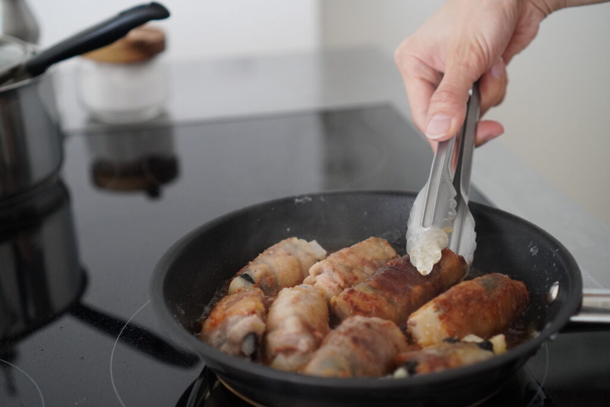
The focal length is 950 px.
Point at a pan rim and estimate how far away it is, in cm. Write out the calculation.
Pixel: (354, 382)
Edge pixels: (155, 308), (567, 321)
Span in the image = sqrt((567 - 155)^2 + (321 - 308)^2) = 412 px
Physical span ≈ 24.0 cm
Distance = focal length * physical span / span in the image = 950 * 24.0 / 412 = 55.3 cm
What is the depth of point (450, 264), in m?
0.682
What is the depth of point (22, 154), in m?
0.879
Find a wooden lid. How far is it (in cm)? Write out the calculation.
Pixel: (131, 47)
Edge pixels: (83, 56), (164, 37)
Span in the image = sqrt((164 - 83)^2 + (56 - 37)^2) = 83 px
Physical span ≈ 9.3 cm
Distance = focal length * physical span / span in the image = 950 * 9.3 / 83 = 106.4 cm
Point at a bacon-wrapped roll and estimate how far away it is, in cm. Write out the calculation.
Pixel: (399, 288)
Edge pixels: (333, 311), (464, 266)
Span in the image = sqrt((464 - 333)^2 + (311 - 266)^2) = 139 px
Physical span ≈ 9.6 cm
Distance = focal length * physical span / span in the image = 950 * 9.6 / 139 = 65.6 cm
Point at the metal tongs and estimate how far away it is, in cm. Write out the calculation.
Pixel: (445, 199)
Edge pixels: (427, 273), (476, 82)
Span in the image = sqrt((476 - 427)^2 + (273 - 82)^2) = 197 px
Physical span ≈ 14.5 cm
Distance = focal length * physical span / span in the image = 950 * 14.5 / 197 = 69.9 cm
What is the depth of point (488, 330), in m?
0.629
